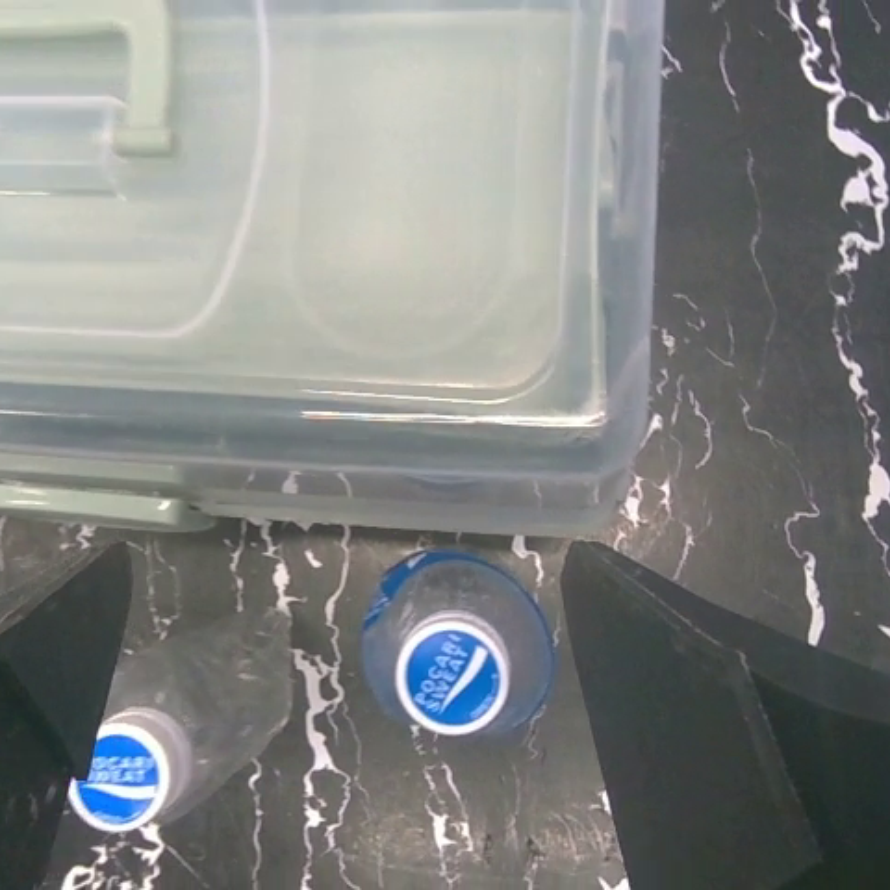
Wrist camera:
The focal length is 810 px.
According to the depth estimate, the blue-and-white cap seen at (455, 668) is 8.3 in from the camera.
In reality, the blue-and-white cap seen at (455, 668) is 1.2 in wide.
